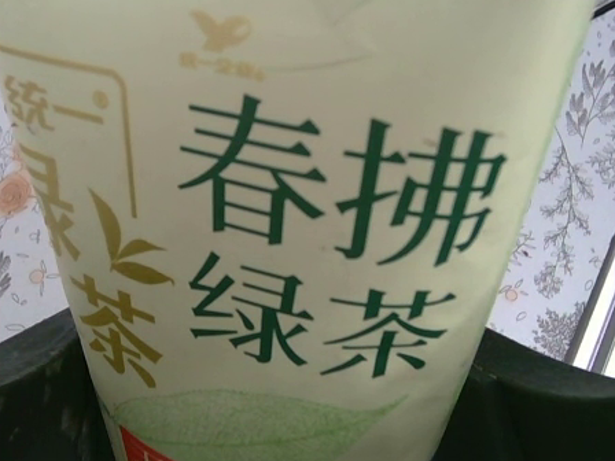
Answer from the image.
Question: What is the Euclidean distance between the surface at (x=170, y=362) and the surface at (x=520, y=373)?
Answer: Roughly 5 cm in a straight line.

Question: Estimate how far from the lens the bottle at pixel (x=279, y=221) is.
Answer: Roughly 5 cm.

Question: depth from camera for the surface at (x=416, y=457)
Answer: I'd say 8 cm.

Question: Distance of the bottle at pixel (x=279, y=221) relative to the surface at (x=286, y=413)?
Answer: My estimate is 3 cm.

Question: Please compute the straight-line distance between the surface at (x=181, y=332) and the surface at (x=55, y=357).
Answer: Best guess: 3 cm.

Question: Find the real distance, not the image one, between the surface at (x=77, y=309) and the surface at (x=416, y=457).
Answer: Around 5 cm, point to point.

